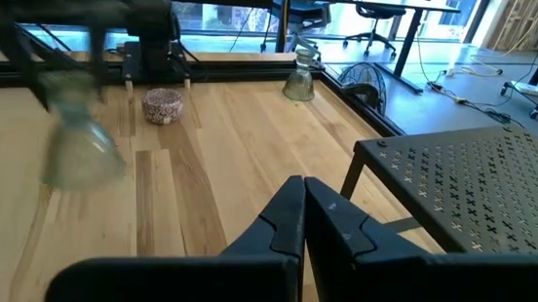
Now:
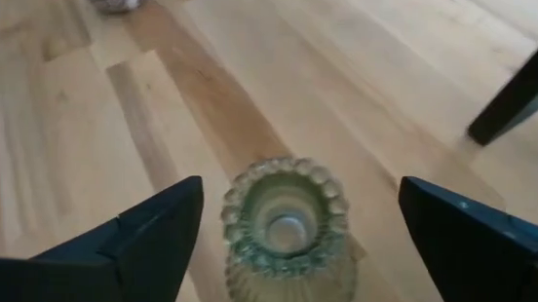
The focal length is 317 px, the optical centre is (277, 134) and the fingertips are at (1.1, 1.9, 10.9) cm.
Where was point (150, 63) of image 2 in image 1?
[163, 155]
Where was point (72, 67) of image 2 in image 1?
[117, 145]
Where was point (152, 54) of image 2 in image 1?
[166, 150]
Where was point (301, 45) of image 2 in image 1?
[254, 170]
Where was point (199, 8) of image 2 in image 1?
[204, 134]
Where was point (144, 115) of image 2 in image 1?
[148, 182]
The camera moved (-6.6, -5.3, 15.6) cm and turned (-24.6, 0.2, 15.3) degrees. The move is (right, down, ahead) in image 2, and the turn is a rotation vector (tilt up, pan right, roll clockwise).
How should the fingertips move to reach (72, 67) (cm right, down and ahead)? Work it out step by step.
Same point in image 1: (117, 145)
Lens distortion: small
Without the rotation = (117, 145) rotated by (24.6, -0.2, -15.3) degrees = (98, 50)
Shift in x = 98 - 72 = 26 px
Pixels from centre = 98 - 277 = -179 px
Depth = (focal length * move right - pixels from centre * move ahead) / shift = (317 * (-6.6) - (-179) * 15.6) / 26 = (-2092.2 - (-2792.4)) / 26 = 700.2 / 26 = 26.9 cm
Right of the camera ~ -17.6 cm
Down from the camera ~ -5.8 cm
Offset = (right, down, depth) - fingertips = (-17.6, -5.8, 26.9) - (1.1, 1.9, 10.9) = (-18.7, -7.7, 16.0) cm
Between the fingers? no
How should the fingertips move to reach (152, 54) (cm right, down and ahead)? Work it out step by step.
Same point in image 1: (166, 150)
Lens distortion: small, but there's too little parallax to triangulate reliably
Estimated depth ~ 27.1 cm
Right of the camera ~ -10.8 cm
Down from the camera ~ -7.0 cm
Offset = (right, down, depth) - fingertips = (-10.8, -7.0, 27.1) - (1.1, 1.9, 10.9) = (-11.9, -8.9, 16.2) cm
Between the fingers? no
